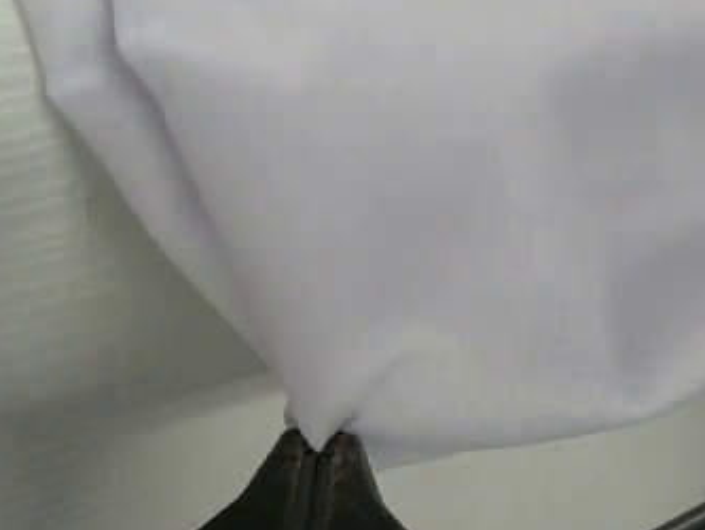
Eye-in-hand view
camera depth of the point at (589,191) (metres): 0.261
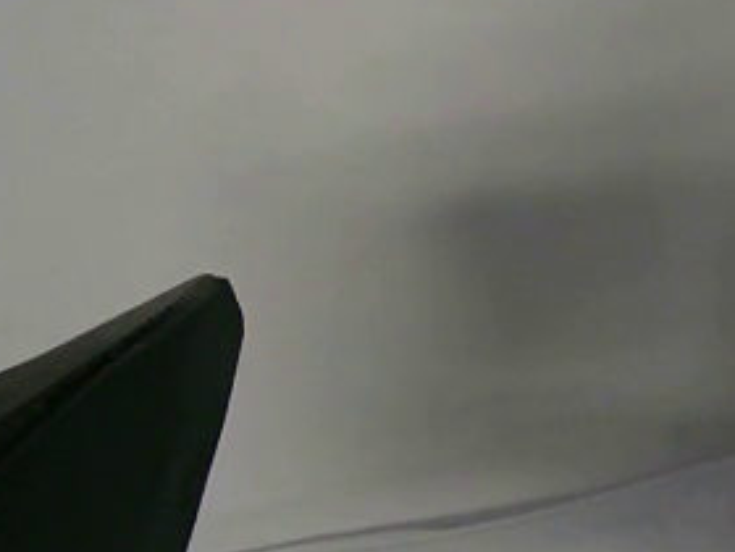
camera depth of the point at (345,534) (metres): 0.254
